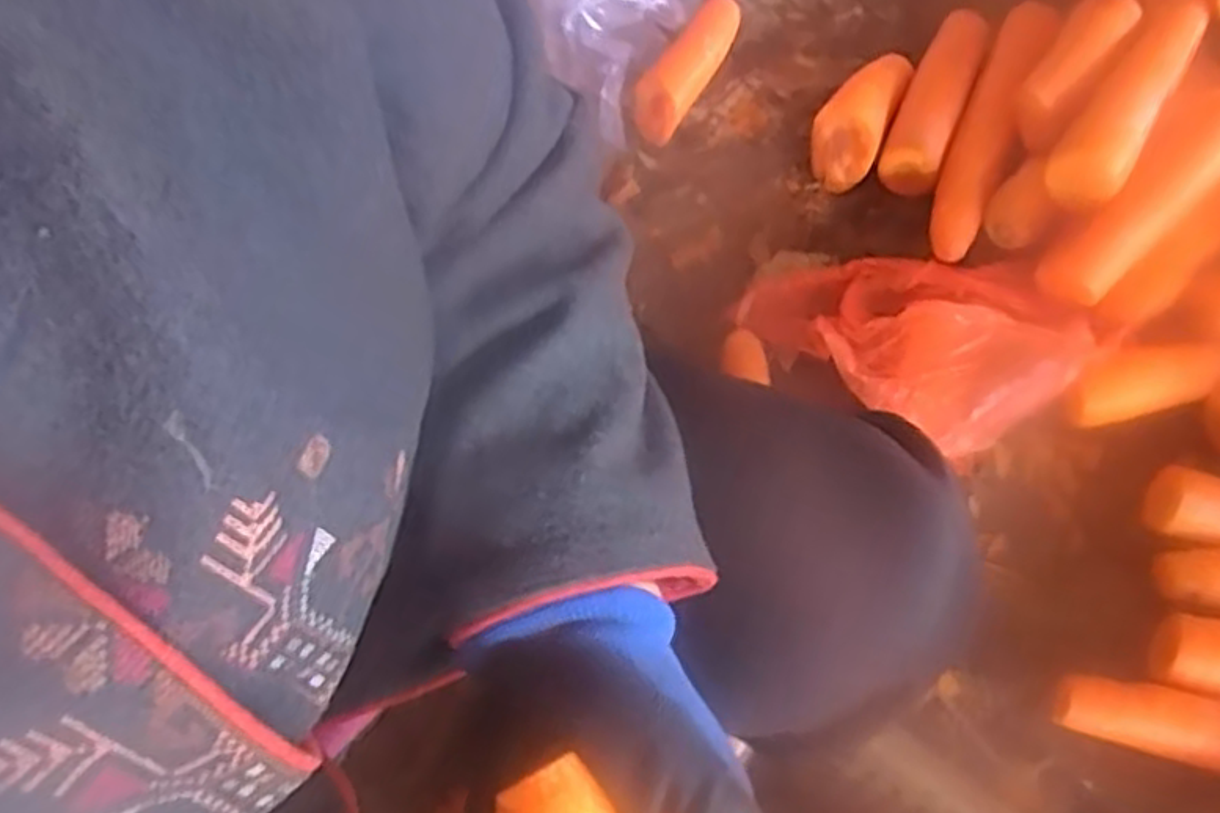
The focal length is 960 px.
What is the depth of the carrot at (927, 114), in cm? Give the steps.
Opposite edges: (969, 9), (898, 194)
Actual span ≈ 13.1 cm
Span in the image = √((969 − 898)² + (194 − 9)²) = 198 px
Depth = focal length × actual span / span in the image = 960 × 13.1 / 198 = 63.5 cm
